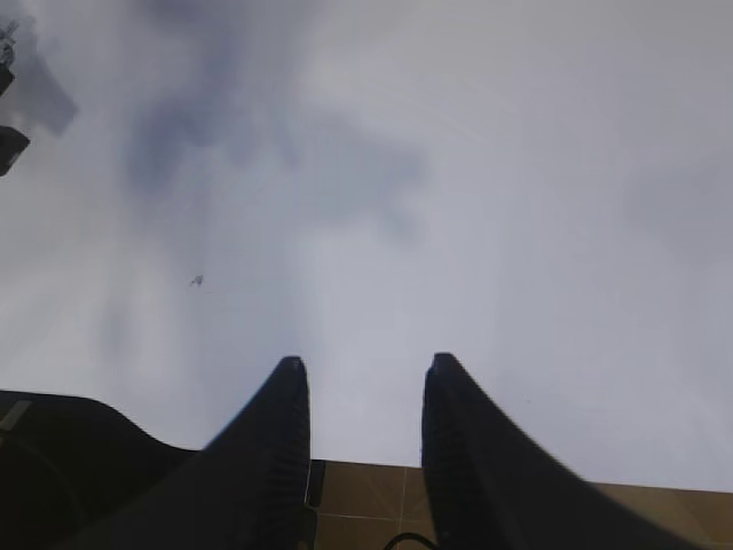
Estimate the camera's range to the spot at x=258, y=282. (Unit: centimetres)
About 33 centimetres.

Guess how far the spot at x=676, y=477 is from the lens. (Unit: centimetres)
About 34 centimetres.

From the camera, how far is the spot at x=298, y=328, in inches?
About 13 inches.

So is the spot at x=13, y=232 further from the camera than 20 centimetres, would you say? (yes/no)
Yes.

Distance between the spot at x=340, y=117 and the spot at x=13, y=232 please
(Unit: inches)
About 8 inches.

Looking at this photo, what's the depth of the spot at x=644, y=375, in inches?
About 13 inches.

